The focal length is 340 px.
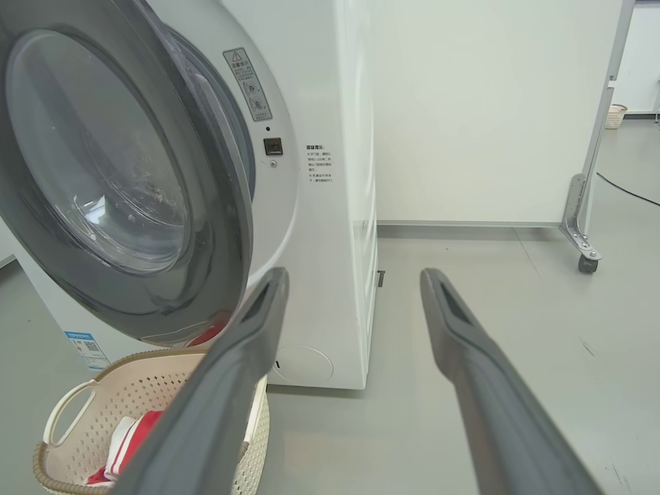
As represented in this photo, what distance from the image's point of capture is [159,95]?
0.887ft

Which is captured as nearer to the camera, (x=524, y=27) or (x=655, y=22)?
(x=524, y=27)

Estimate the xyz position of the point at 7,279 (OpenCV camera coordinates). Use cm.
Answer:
(-110.8, 10.9, 113.6)

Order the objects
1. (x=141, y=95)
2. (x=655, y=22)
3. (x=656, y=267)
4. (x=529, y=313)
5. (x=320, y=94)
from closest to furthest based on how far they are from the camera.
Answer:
(x=141, y=95)
(x=320, y=94)
(x=529, y=313)
(x=656, y=267)
(x=655, y=22)

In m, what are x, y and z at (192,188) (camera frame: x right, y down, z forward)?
(-0.121, -0.053, 0.304)

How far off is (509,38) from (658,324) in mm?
749

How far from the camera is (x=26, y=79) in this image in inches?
16.69

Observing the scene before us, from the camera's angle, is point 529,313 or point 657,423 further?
point 529,313

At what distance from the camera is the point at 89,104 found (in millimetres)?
452

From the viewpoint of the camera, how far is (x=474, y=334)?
8.4 centimetres

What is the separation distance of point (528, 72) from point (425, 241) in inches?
21.07

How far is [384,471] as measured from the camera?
0.488m

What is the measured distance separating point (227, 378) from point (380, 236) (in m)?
1.137

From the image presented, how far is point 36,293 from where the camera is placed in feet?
3.402

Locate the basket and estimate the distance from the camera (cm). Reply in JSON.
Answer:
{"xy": [128, 385], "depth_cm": 55.4}

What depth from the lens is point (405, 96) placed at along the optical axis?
90.9 centimetres

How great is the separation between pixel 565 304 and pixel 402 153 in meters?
0.585

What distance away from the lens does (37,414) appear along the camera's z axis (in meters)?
0.632
